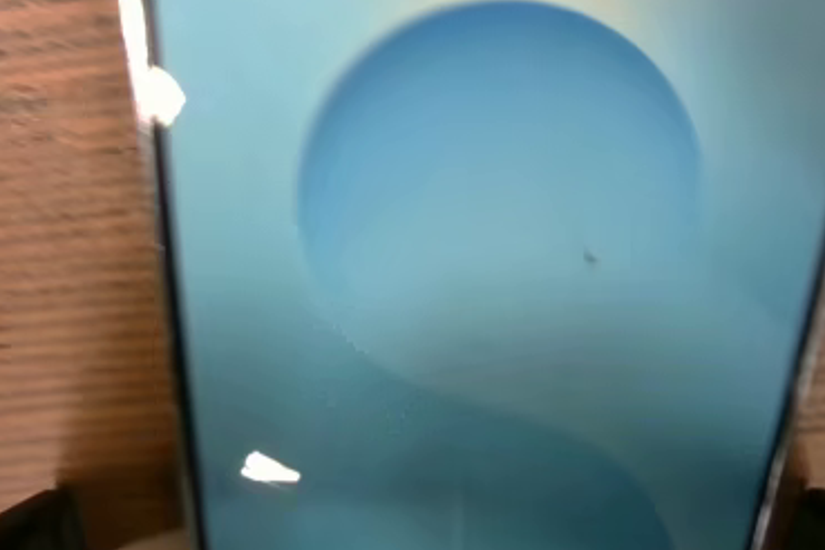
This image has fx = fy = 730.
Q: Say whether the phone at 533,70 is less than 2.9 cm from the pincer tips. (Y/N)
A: N
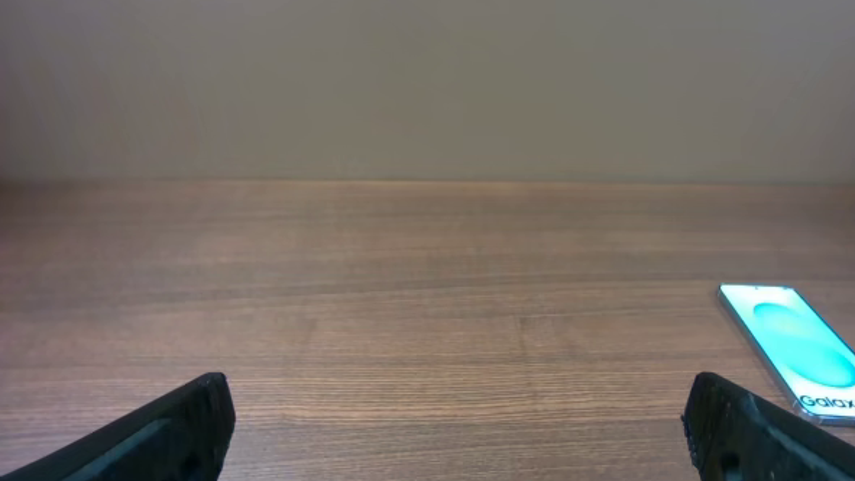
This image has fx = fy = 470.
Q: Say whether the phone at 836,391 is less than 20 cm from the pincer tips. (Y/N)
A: N
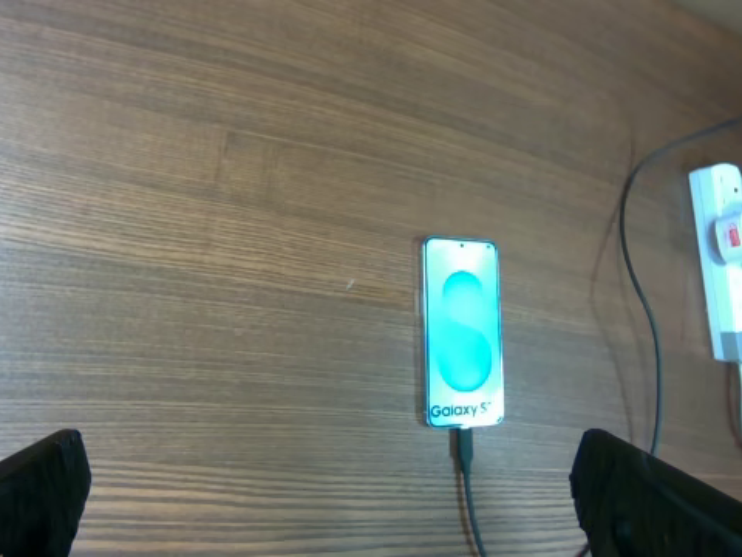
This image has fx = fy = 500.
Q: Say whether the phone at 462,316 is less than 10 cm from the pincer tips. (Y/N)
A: N
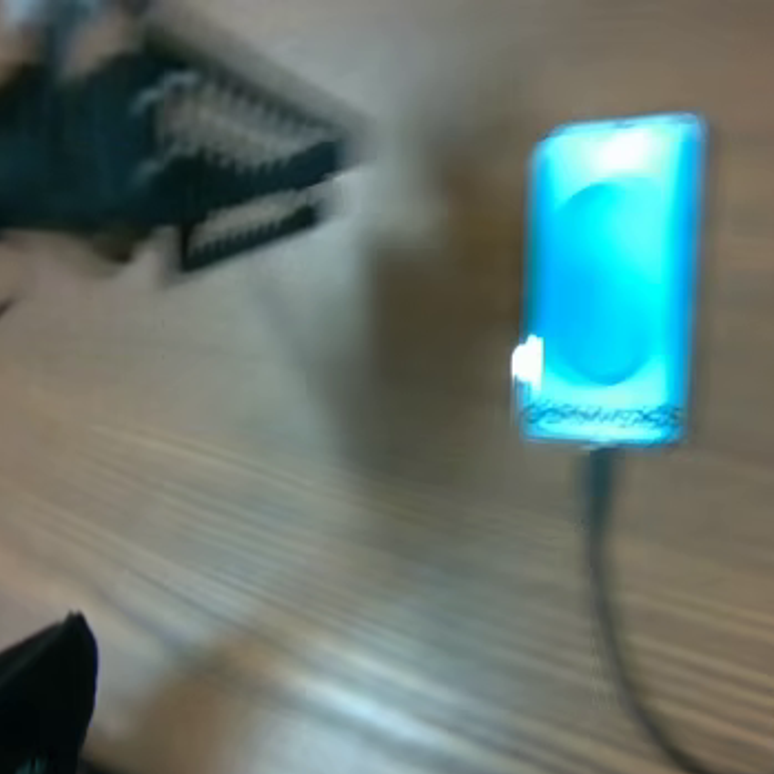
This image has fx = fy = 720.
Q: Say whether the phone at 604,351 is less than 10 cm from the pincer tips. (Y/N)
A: N
